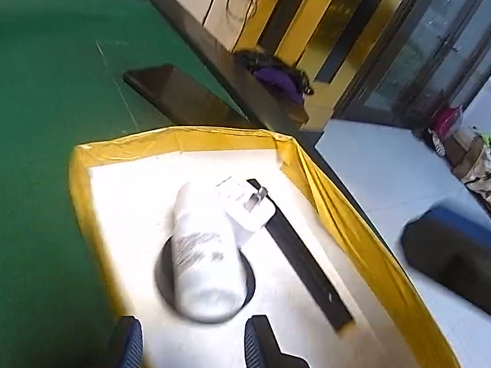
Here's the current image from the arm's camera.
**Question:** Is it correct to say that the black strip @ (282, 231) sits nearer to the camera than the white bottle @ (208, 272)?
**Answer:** No

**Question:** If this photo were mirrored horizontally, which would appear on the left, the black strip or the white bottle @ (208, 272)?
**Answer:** The black strip

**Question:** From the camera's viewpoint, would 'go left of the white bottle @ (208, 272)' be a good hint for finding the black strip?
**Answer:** No

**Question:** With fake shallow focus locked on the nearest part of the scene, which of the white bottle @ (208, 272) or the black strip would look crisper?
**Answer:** The white bottle

